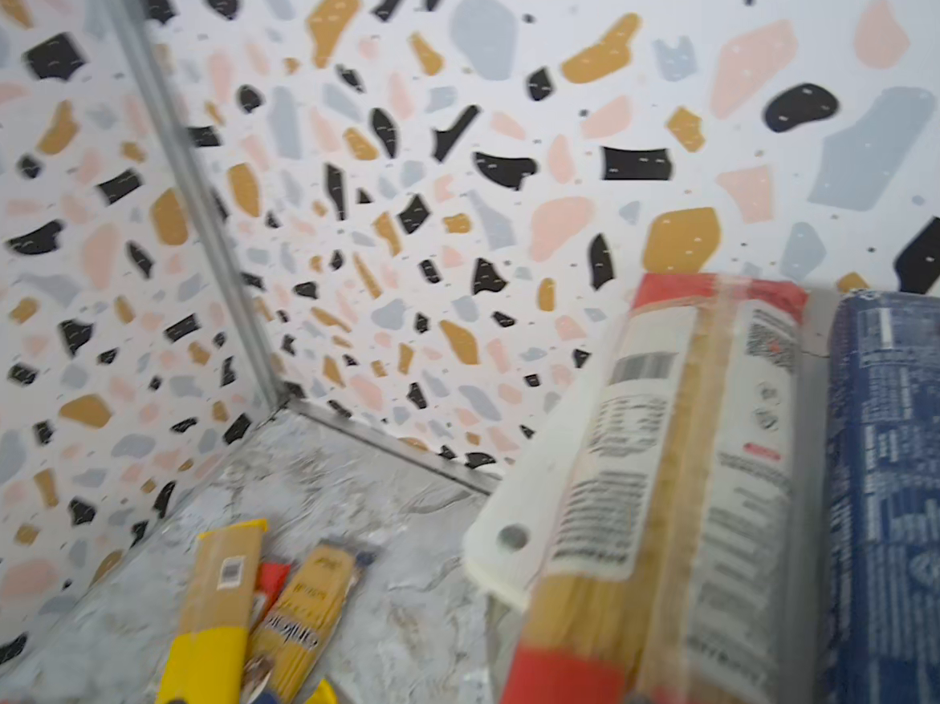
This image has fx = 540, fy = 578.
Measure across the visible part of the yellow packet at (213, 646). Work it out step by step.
Actual span: about 7.9 cm
Edges: (173, 641), (246, 651)
Span in the image = sqrt((246 - 173)^2 + (651 - 641)^2) = 74 px
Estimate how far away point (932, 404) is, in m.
0.208
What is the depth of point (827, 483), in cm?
21.9
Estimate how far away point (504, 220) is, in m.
0.505
